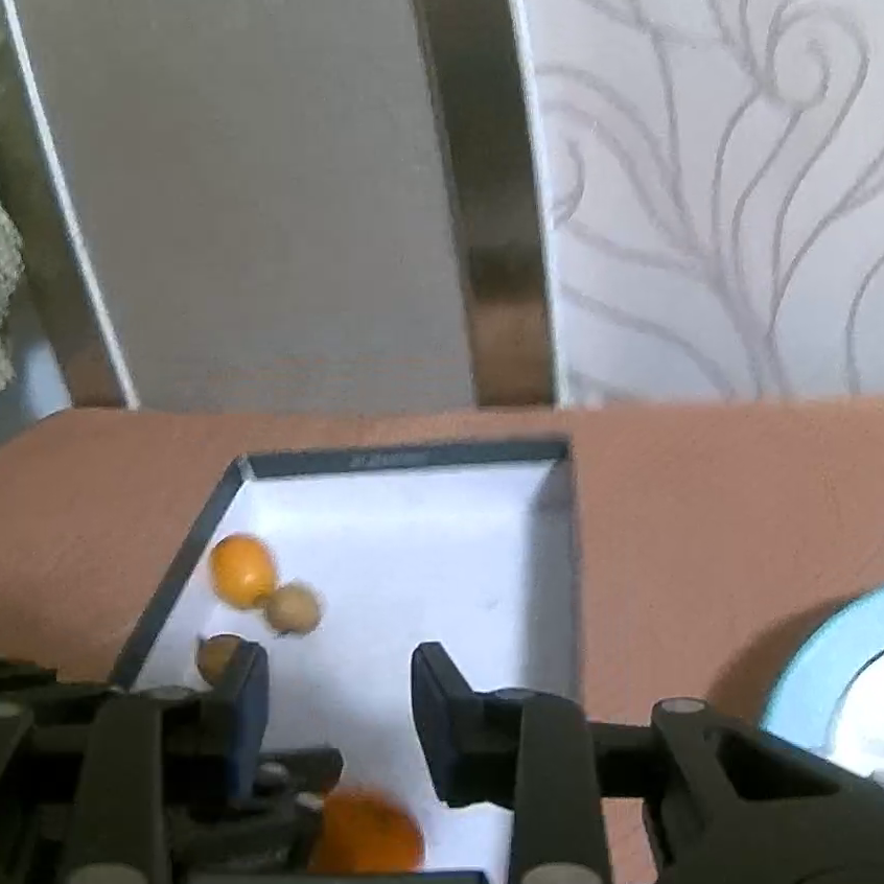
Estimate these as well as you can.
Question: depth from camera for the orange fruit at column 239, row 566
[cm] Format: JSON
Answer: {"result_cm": 35.0}

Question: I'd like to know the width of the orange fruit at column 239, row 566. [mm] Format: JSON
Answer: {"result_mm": 34}

